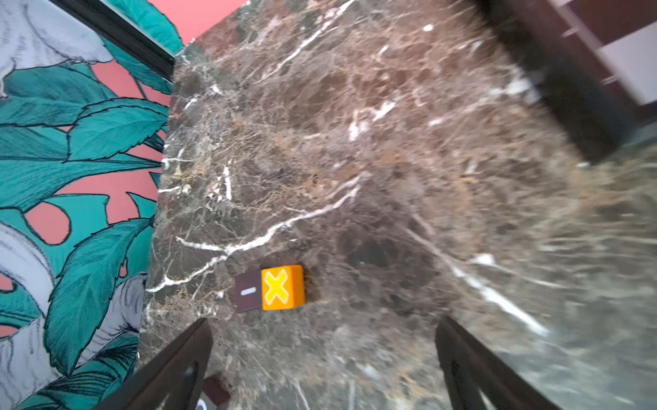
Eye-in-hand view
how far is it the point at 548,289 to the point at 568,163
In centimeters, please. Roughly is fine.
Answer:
7
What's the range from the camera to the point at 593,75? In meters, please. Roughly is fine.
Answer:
0.11
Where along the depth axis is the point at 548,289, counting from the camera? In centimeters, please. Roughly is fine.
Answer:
12
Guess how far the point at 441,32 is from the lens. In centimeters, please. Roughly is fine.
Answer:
18
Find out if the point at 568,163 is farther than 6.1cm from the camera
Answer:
yep
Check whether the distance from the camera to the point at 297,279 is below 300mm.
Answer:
yep
